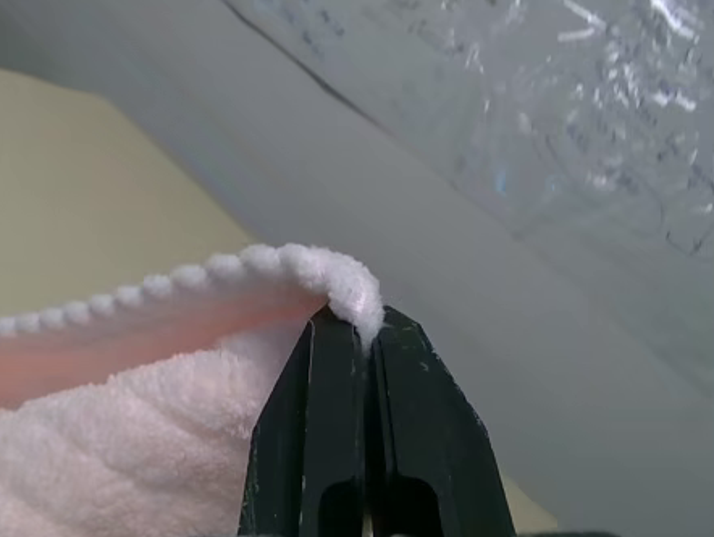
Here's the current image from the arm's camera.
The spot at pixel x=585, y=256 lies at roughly 128.4 centimeters from the camera.
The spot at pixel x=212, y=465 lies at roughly 11.9 centimeters from the camera.
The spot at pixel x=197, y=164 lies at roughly 145.5 centimeters from the camera.
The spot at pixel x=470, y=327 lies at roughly 133.7 centimeters from the camera.
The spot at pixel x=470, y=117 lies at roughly 131.8 centimeters from the camera.
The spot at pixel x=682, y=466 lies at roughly 126.8 centimeters from the camera.
